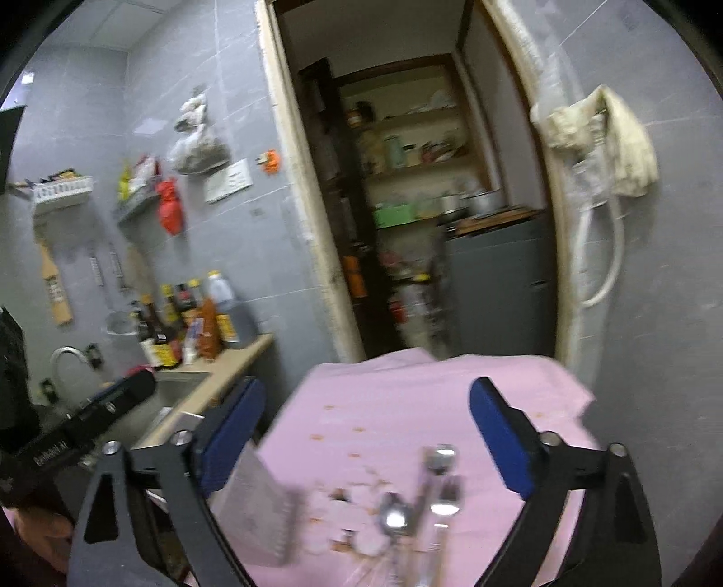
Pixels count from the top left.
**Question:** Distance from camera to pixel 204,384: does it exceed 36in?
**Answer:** No

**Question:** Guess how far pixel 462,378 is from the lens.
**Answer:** 17in

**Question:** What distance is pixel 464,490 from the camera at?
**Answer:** 10in

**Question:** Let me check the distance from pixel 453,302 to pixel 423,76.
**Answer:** 67in

